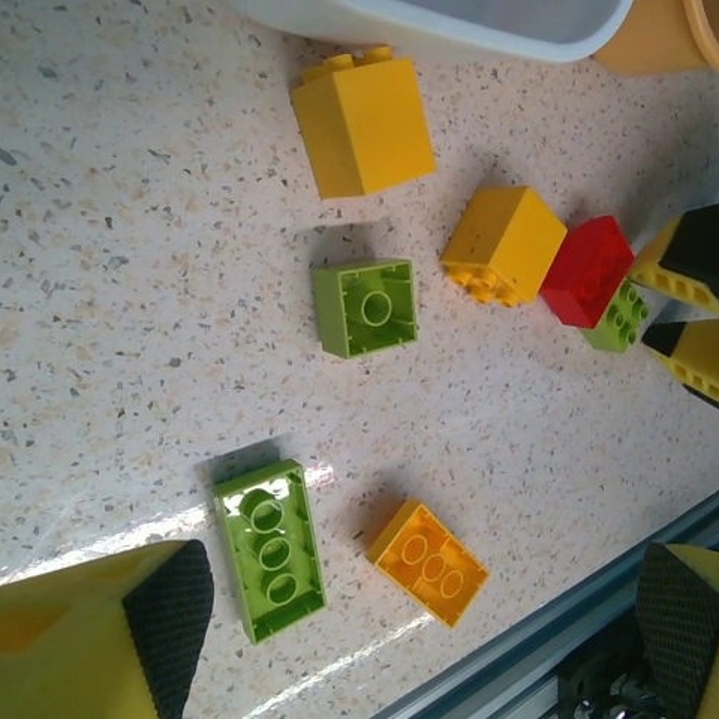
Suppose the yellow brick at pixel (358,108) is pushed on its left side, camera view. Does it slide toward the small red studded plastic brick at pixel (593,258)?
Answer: yes
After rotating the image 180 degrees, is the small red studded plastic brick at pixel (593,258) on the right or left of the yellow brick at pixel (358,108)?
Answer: left
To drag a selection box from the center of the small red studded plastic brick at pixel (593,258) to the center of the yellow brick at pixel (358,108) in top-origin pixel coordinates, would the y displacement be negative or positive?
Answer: negative
